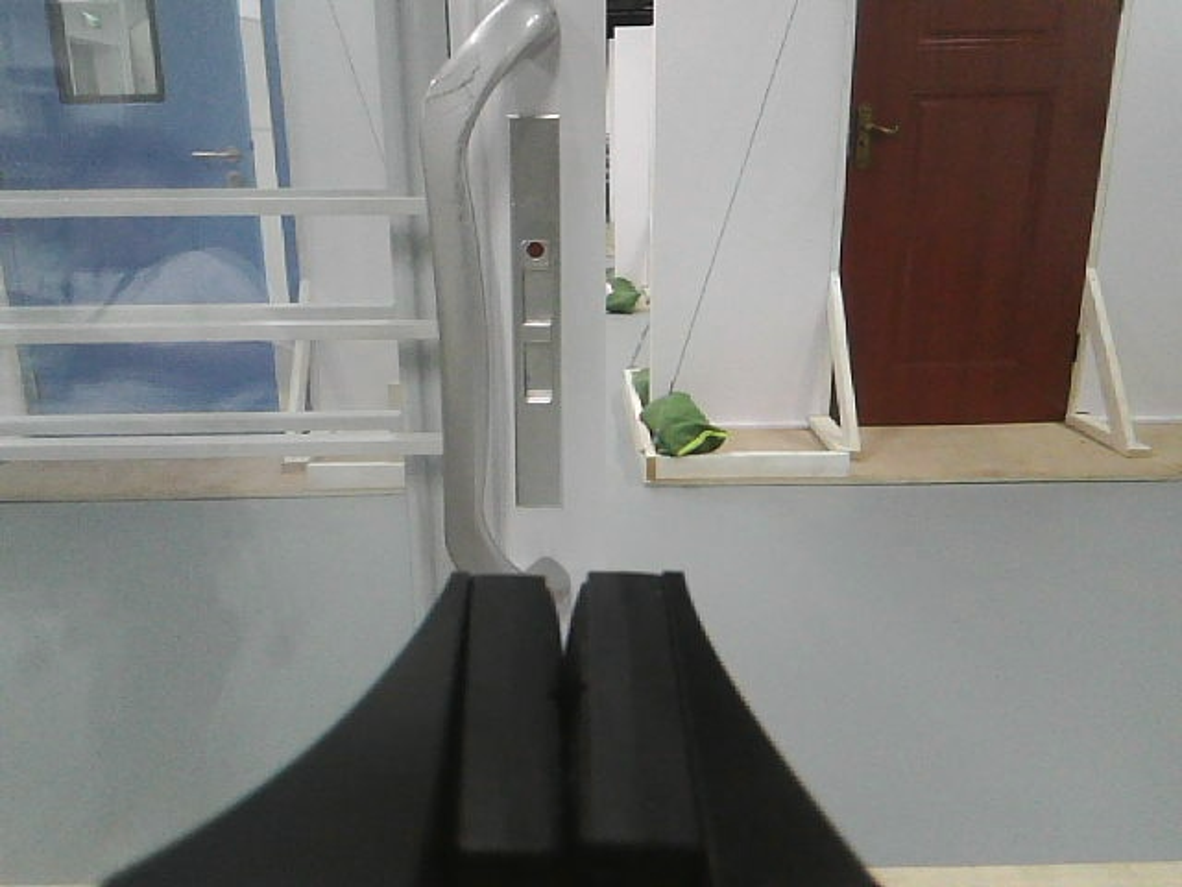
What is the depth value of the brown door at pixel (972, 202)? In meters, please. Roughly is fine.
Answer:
The brown door at pixel (972, 202) sits about 3.00 meters away.
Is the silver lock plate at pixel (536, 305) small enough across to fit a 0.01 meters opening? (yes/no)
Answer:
no
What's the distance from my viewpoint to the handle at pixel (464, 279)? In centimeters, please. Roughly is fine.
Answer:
Looks like 46 centimeters.
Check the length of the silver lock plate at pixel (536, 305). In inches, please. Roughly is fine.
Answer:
Probably 8 inches.
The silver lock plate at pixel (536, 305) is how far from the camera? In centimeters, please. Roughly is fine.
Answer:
48 centimeters or so.
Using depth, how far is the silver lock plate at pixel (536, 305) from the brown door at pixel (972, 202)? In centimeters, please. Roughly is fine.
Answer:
Around 291 centimeters.
